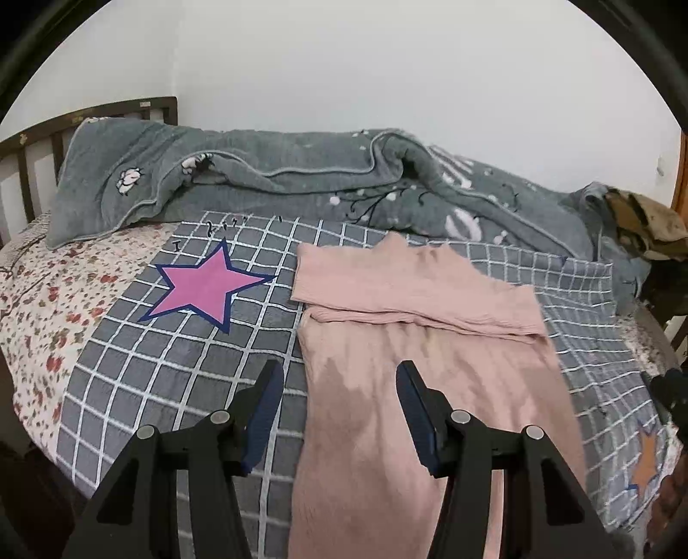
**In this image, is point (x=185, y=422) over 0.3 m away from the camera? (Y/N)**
N

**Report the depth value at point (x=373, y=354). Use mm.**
258 mm

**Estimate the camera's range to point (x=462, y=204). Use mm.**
491 mm

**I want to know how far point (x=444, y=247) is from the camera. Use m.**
0.466 m

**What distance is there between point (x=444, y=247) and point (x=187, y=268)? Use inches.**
17.4 in

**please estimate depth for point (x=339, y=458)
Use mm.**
170 mm

